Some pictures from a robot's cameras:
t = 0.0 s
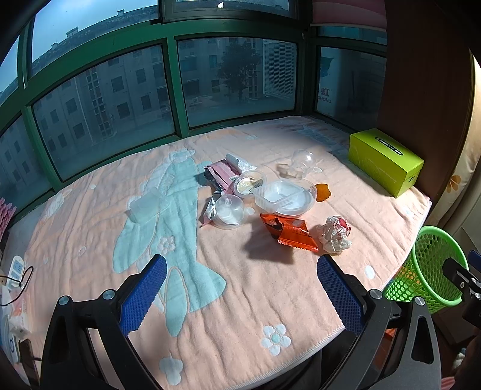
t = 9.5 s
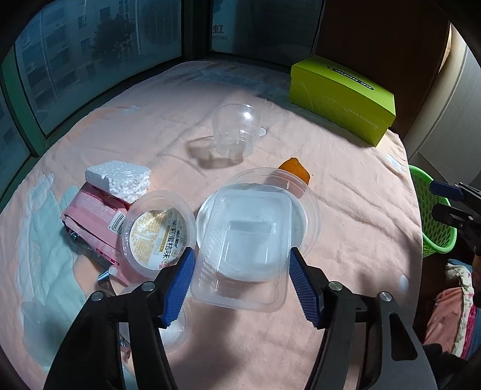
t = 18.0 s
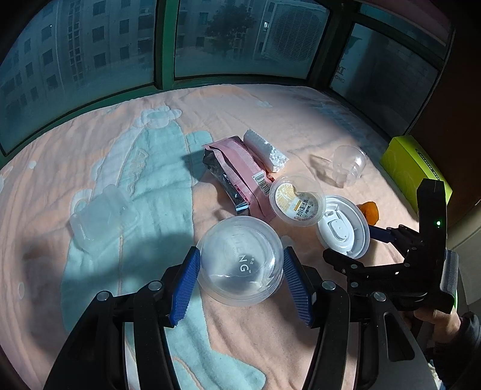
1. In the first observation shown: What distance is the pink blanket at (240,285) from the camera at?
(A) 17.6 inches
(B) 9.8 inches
B
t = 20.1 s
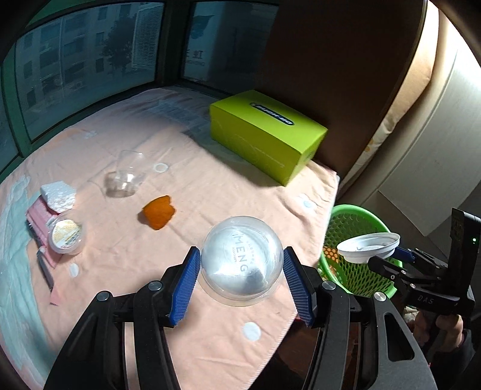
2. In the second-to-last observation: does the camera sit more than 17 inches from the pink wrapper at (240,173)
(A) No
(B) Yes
A
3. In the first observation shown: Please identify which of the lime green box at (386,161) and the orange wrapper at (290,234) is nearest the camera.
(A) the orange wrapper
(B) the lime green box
A
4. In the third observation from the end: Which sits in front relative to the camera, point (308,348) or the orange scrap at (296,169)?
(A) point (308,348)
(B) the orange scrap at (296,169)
A
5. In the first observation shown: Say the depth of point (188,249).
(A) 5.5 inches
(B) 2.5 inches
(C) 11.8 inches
C
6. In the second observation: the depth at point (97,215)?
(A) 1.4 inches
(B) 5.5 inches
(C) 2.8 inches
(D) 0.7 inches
B
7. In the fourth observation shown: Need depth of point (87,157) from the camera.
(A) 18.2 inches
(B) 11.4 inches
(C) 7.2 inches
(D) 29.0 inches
B
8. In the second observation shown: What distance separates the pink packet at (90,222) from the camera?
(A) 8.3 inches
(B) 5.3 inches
B
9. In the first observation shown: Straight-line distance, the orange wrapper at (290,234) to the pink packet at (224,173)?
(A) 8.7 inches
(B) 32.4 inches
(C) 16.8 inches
A
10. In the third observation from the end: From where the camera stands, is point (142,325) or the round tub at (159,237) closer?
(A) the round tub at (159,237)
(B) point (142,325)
B
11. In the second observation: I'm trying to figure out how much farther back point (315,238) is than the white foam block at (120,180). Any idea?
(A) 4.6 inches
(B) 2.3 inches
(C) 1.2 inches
C
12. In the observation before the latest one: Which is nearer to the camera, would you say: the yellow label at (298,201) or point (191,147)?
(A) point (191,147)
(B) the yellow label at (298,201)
B
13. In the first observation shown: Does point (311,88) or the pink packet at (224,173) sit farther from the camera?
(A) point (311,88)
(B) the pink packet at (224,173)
A
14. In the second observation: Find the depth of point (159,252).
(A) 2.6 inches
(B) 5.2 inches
B
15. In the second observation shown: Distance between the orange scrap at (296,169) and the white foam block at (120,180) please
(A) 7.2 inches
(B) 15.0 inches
A
